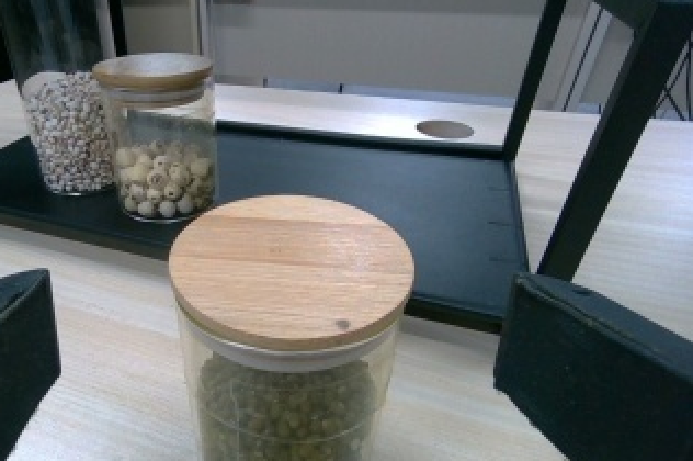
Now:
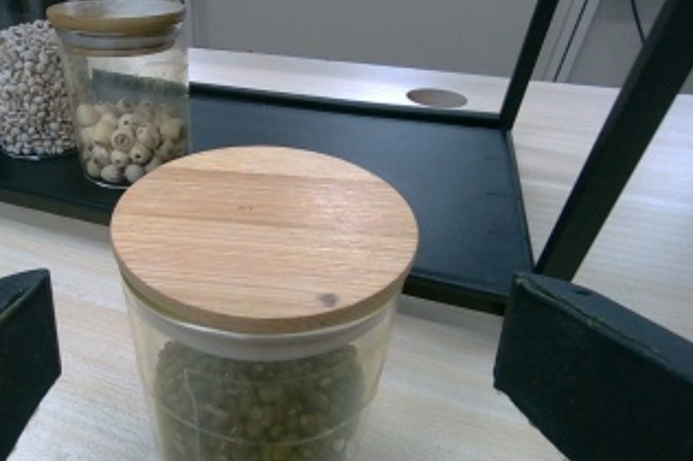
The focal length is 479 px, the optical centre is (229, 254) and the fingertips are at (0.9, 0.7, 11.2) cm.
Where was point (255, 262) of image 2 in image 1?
[281, 290]
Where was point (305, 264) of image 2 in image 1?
[324, 296]
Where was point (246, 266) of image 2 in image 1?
[274, 294]
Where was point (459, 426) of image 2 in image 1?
[461, 434]
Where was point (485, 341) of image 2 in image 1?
[486, 358]
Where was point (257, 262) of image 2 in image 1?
[286, 294]
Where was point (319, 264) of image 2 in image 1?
[335, 296]
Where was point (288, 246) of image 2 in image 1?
[310, 282]
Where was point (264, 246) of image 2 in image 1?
[291, 282]
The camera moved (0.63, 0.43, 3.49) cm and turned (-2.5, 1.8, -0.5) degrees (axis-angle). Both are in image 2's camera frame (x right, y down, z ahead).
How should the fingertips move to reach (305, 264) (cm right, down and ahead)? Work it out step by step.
Match in image 1: (324, 296)
Lens distortion: small, but the parallax is too slight for a reliable depth
Estimated depth ≈ 11.9 cm
Right of the camera = (x − centre x) × depth / focal length = (305 − 229) × 11.9 / 479 = 1.9 cm
Down from the camera = (y − centre y) × depth / focal length = (264 − 254) × 11.9 / 479 = 0.2 cm
Offset = (right, down, depth) − fingertips = (1.9, 0.2, 11.9) − (0.9, 0.7, 11.2) = (1.0, -0.5, 0.7) cm
Between the fingers? maybe
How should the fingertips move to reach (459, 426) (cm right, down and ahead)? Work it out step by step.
Match in image 1: (461, 434)
Lens distortion: small
Corrected for the turn = (461, 434) rotated by (2.5, -1.8, 0.5) degrees = (438, 410)
Disparity in x = 438 − 459 = -21 px
Pixels from centre = 438 − 229 = 209 px
Depth = (focal length × move right − pixels from centre × move ahead) / disparity = (479 × 0.63 − 209 × 3.49) / (-21) = (301.77 − 729.41) / (-21) = -427.64 / (-21) = 20.4 cm
Right of the camera = (x − centre x) × depth / focal length = (459 − 229) × 20.4 / 479 = 9.8 cm
Down from the camera = (y − centre y) × depth / focal length = (426 − 254) × 20.4 / 479 = 7.3 cm
Offset = (right, down, depth) − fingertips = (9.8, 7.3, 20.4) − (0.9, 0.7, 11.2) = (8.9, 6.6, 9.2) cm
Between the fingers? no
